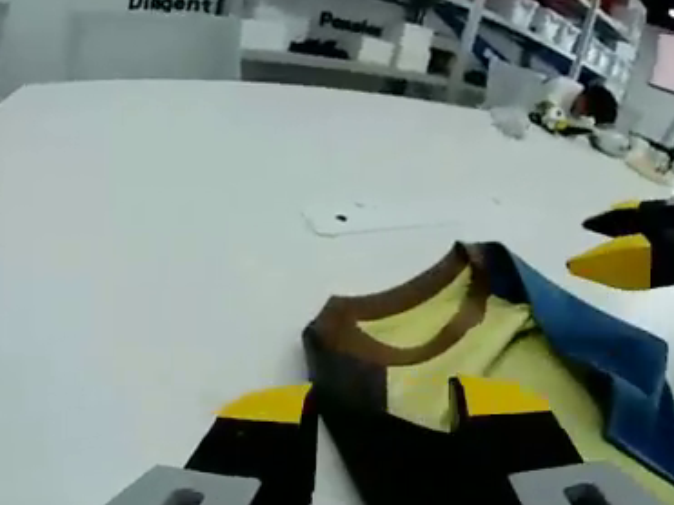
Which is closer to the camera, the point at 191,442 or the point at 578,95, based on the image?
the point at 191,442

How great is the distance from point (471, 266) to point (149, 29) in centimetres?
84.6

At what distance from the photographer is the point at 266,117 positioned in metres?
0.561

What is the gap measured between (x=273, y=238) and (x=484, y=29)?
3.445m

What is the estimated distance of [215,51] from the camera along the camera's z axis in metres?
0.811

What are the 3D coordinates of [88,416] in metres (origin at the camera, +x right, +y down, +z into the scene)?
(-0.118, 0.079, 0.141)

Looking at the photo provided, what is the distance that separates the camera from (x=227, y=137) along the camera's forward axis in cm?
45.8

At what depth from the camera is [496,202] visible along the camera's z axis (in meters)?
0.447

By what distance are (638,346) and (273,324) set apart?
23.6cm

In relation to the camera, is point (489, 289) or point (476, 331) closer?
point (476, 331)

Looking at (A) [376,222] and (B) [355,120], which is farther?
(B) [355,120]

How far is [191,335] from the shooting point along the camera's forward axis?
0.660 ft

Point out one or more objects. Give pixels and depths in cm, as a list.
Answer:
- white bench (102, 247): 24.0 cm

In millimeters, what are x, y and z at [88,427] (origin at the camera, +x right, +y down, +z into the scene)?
(-116, 83, 136)

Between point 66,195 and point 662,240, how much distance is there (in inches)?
17.23

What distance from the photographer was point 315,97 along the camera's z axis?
2.462 ft

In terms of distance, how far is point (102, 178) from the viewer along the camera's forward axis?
0.315m

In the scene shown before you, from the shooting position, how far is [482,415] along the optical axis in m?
0.083
